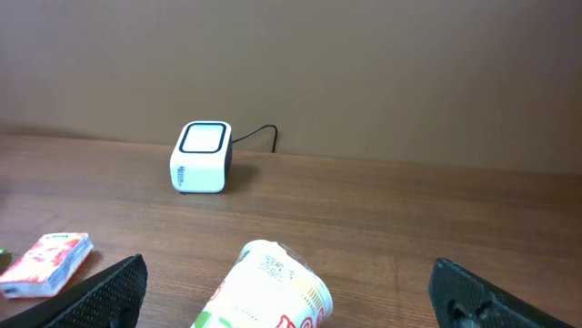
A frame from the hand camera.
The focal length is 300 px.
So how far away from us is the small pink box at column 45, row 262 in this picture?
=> Approximately 308 mm
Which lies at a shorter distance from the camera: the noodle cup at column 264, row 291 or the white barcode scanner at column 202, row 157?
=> The noodle cup
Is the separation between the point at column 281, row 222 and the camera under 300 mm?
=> No
